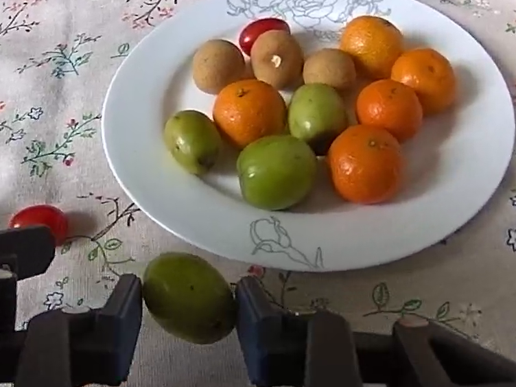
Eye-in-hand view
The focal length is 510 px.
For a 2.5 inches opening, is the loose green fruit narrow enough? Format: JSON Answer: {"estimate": true}
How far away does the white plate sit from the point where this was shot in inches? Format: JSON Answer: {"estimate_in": 7.2}
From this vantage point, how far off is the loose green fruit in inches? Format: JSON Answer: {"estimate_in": 5.3}
